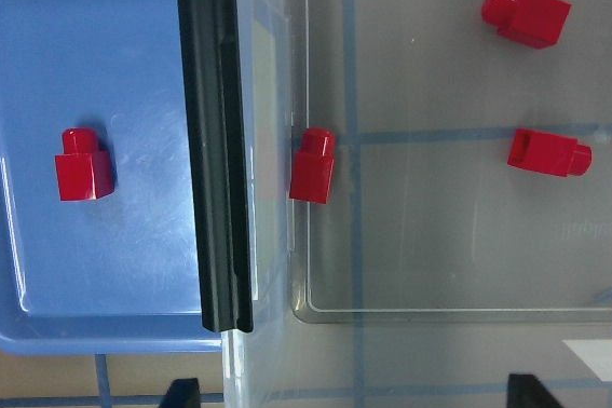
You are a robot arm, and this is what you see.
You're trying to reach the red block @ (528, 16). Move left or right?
Measured against the claw, the red block @ (528, 16) lies right.
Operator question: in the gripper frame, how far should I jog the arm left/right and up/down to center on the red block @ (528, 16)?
The alignment correction needed for the red block @ (528, 16) in the tool frame is 14.5 cm to the right and 17.3 cm up.
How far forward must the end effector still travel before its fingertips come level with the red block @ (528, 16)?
The axial distance from the jaws to the red block @ (528, 16) is 23.0 cm.
